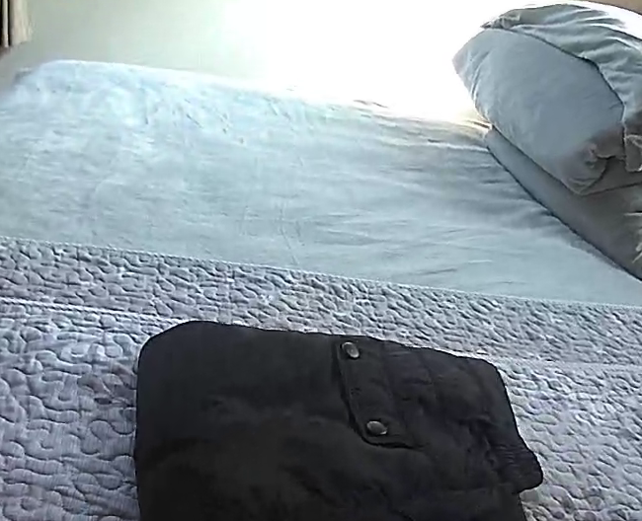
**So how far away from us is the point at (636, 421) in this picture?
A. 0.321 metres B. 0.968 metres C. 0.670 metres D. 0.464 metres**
C

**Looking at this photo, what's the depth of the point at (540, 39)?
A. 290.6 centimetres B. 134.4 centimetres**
B

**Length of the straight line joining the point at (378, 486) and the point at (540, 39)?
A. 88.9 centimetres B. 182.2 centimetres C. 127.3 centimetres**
C

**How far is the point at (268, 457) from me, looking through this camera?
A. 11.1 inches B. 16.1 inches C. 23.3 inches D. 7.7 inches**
B

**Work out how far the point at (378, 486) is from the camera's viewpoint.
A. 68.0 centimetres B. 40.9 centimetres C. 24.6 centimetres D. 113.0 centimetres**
B

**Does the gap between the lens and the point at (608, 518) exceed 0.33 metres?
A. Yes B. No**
A

